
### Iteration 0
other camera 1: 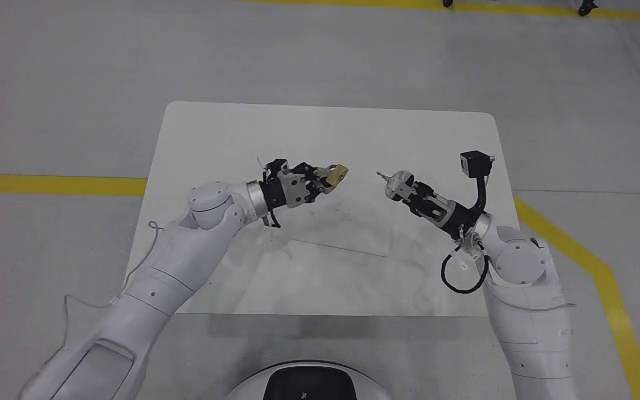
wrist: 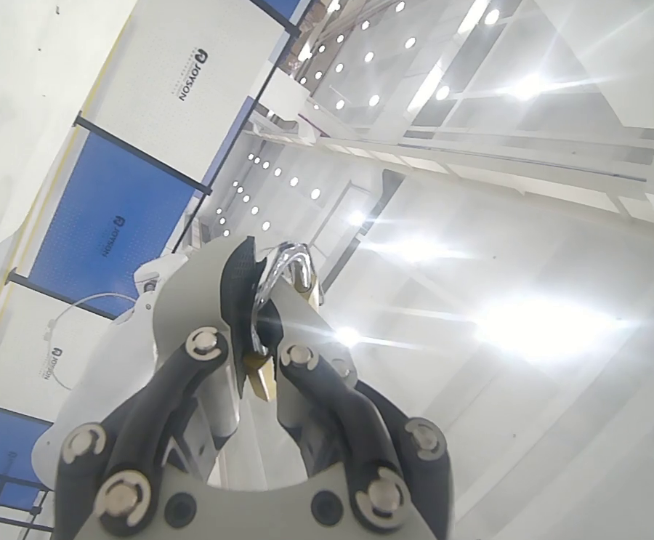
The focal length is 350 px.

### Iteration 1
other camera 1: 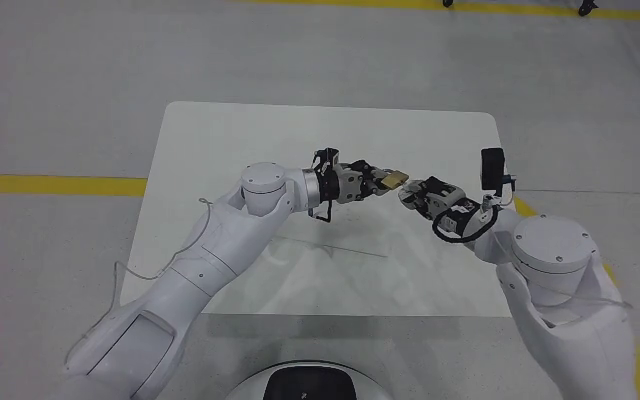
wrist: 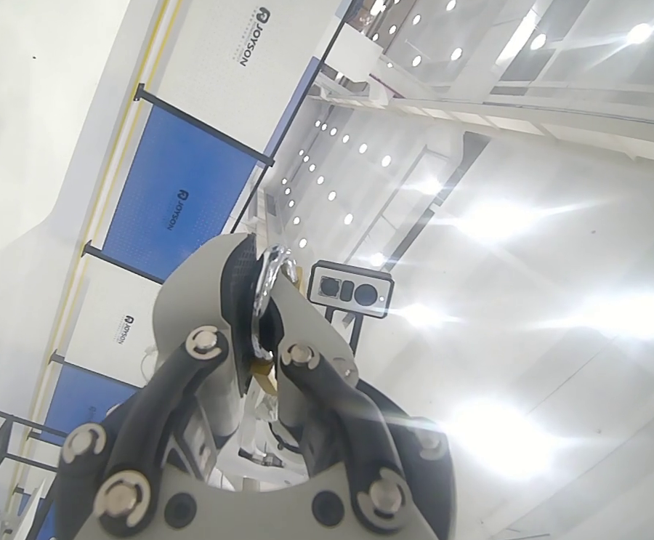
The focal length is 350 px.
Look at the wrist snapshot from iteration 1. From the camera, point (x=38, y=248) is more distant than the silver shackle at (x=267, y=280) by 186cm.
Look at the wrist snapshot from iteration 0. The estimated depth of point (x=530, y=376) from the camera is 507cm.
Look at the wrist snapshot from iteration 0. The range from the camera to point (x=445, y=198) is 575cm.
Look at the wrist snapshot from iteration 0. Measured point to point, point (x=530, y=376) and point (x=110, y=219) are 549cm apart.
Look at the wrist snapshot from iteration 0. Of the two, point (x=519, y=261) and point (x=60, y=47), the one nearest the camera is point (x=60, y=47).
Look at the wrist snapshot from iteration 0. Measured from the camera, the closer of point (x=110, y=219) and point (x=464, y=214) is point (x=110, y=219).
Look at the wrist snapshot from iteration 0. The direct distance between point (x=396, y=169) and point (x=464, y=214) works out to 137cm.
